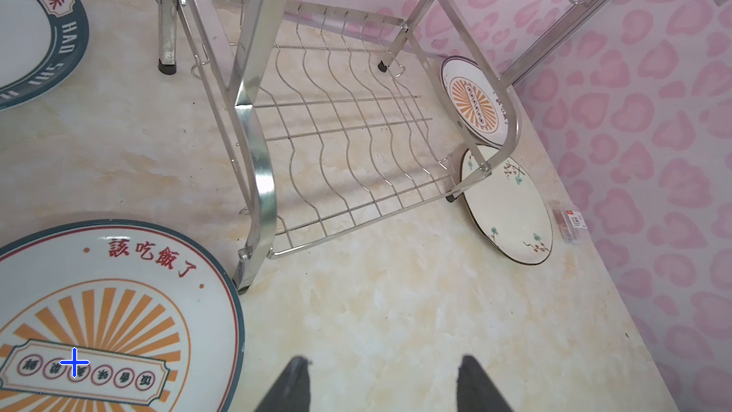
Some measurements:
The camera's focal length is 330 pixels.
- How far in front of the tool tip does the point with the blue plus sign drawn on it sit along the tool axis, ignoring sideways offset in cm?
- approximately 8.6 centimetres
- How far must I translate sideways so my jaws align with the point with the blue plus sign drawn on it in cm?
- 20.0 centimetres left
